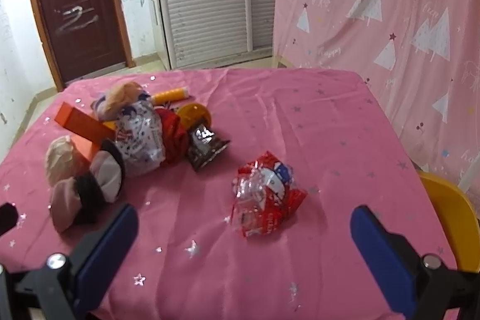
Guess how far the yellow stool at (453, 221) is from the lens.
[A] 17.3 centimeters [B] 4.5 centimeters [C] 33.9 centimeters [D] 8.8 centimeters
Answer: [C]
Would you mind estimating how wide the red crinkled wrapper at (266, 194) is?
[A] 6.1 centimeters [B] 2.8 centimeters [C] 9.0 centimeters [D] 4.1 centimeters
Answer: [A]
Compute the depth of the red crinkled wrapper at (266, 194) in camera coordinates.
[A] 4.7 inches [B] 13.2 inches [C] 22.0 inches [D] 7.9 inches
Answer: [D]
